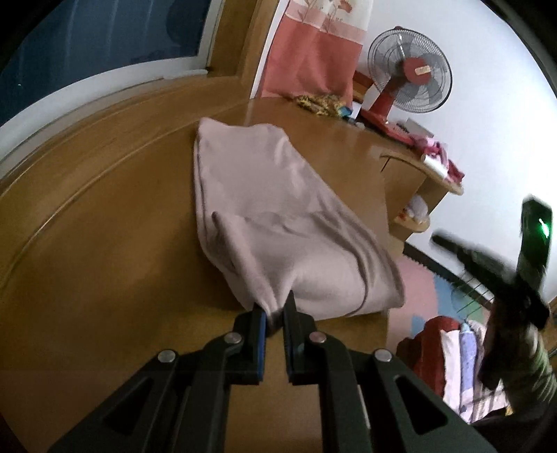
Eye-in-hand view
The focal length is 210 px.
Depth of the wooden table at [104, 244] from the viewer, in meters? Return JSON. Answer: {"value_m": 0.173}
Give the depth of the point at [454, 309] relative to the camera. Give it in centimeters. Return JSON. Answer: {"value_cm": 129.1}
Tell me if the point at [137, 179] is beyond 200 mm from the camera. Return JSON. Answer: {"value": true}
